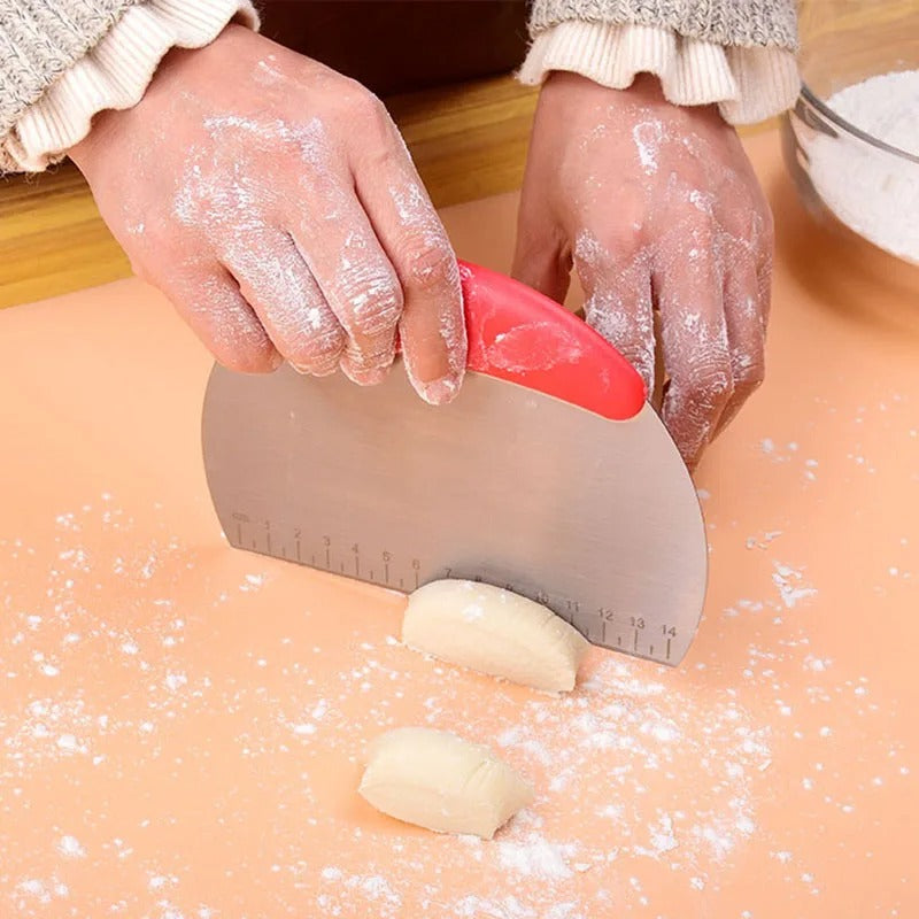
Roughly how long would you say the dough piece at (494, 633) is? A rough figure will do.
Answer: 6 cm.
The ribbed cuff at (672, 66), the dough scraper: bigger?
Answer: The dough scraper.
What is the depth value of the ribbed cuff at (672, 66)? A rough figure will do.
Answer: 66 cm.
